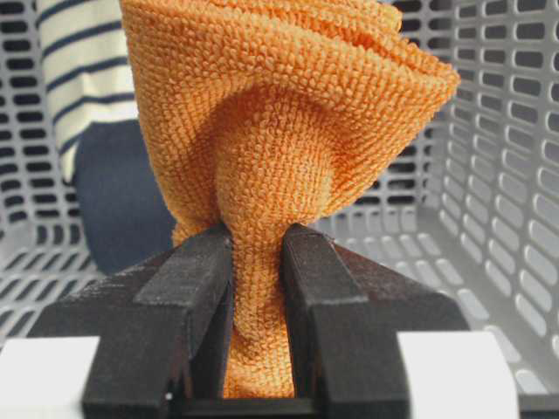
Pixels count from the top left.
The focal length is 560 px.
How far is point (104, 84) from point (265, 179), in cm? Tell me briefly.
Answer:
~21.5 centimeters
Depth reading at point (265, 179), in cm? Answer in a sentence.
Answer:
I'd estimate 13.7 centimeters.
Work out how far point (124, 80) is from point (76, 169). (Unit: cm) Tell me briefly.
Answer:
approx 6.4 centimeters
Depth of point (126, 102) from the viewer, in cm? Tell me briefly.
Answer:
About 32.0 centimeters from the camera.
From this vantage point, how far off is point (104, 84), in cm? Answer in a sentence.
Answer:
I'd say 32.0 centimeters.
